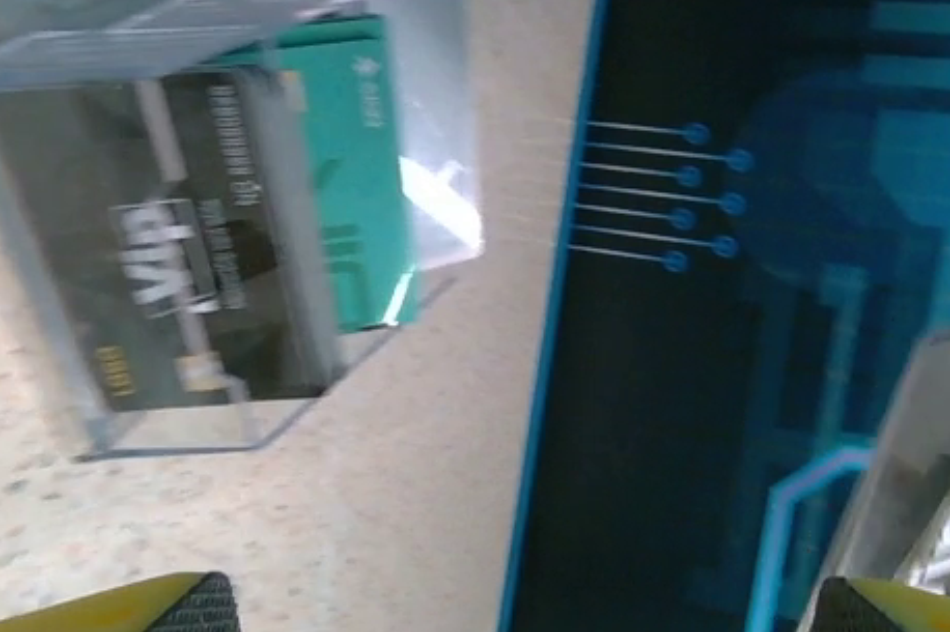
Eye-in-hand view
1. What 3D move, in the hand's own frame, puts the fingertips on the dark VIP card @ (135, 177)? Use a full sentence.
Seen from the gripper's frame, the fingertips reach the dark VIP card @ (135, 177) by moving 8.3 cm left, 2.2 cm up and 9.8 cm forward.
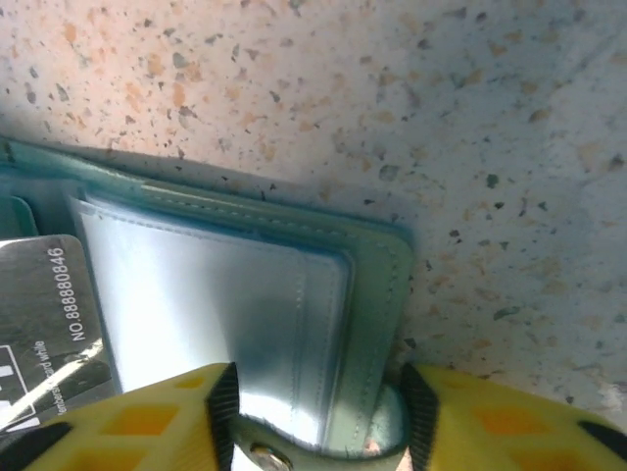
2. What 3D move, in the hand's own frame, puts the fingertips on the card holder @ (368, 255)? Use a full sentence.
Seen from the gripper's frame, the fingertips reach the card holder @ (368, 255) by moving 0.9 cm right, 3.6 cm up and 0.2 cm back.
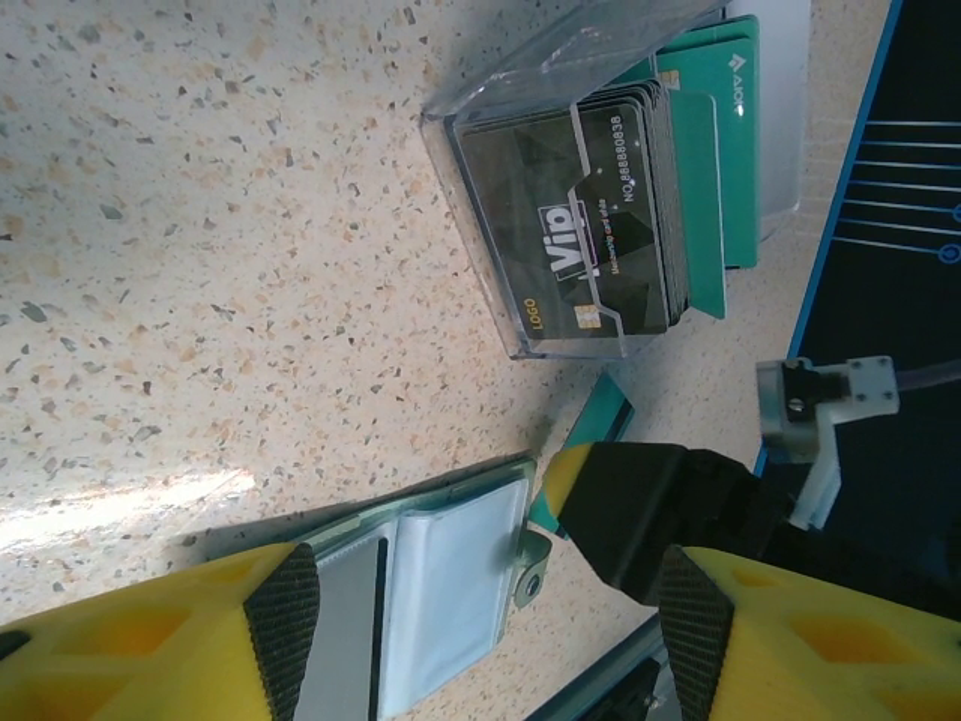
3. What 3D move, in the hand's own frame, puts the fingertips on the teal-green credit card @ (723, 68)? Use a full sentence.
Seen from the gripper's frame, the fingertips reach the teal-green credit card @ (723, 68) by moving 7.4 cm right, 7.2 cm up and 14.2 cm forward.
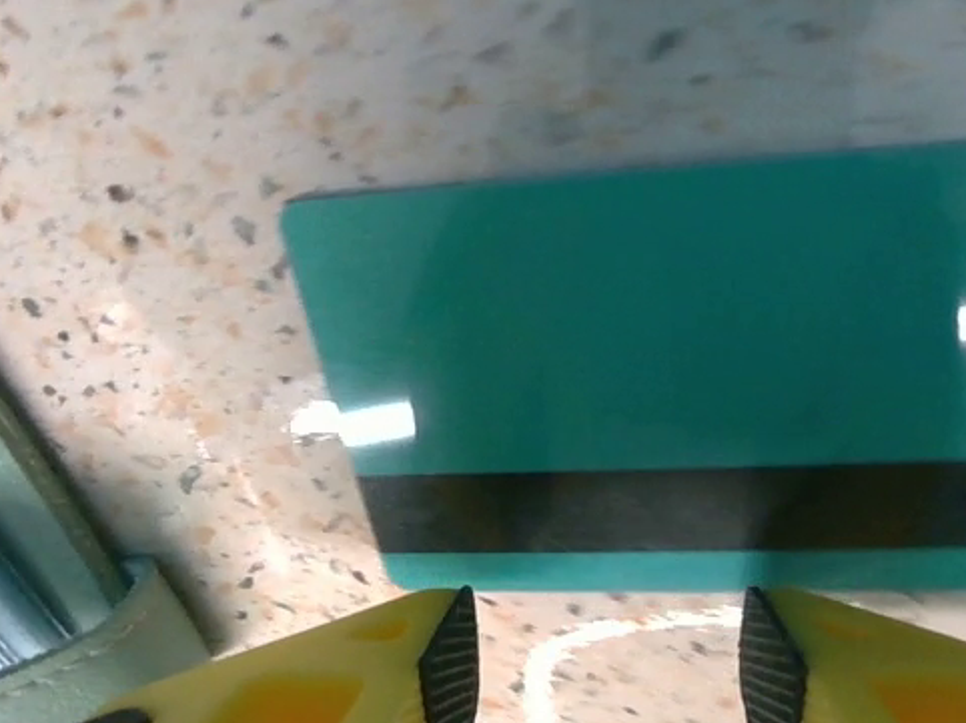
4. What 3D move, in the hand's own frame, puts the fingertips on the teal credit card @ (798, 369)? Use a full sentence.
Seen from the gripper's frame, the fingertips reach the teal credit card by moving 2.0 cm right, 3.2 cm up and 0.5 cm forward.
